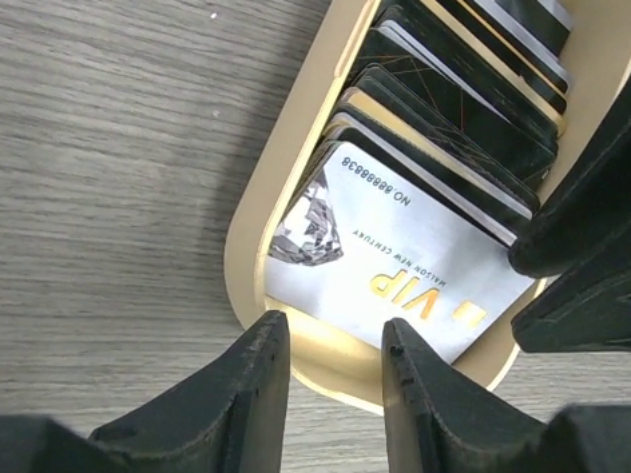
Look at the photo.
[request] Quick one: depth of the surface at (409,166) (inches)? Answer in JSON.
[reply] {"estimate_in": 7.0}
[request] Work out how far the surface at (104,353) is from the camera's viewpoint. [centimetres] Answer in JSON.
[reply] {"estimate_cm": 18.3}
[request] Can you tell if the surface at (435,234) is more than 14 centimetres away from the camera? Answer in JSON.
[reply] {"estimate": true}
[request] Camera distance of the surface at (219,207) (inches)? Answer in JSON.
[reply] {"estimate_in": 7.6}
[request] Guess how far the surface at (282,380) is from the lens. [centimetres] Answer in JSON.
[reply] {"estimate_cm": 13.1}
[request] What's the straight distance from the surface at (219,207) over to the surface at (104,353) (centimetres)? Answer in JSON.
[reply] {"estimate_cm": 5.9}
